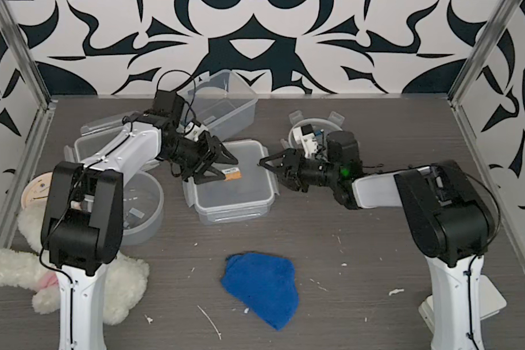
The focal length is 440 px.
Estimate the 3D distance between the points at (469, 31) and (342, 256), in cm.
66.9
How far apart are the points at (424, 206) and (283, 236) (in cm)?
41.3
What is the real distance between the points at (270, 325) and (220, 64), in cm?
65.3
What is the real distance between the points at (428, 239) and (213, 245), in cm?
48.0
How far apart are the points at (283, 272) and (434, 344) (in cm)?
29.4
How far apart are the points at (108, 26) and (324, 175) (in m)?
0.647
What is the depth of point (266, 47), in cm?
115.0
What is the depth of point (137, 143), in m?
0.684
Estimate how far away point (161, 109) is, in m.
0.843
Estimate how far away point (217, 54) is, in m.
1.162
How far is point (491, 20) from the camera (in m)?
1.069
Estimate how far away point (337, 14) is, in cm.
107.9
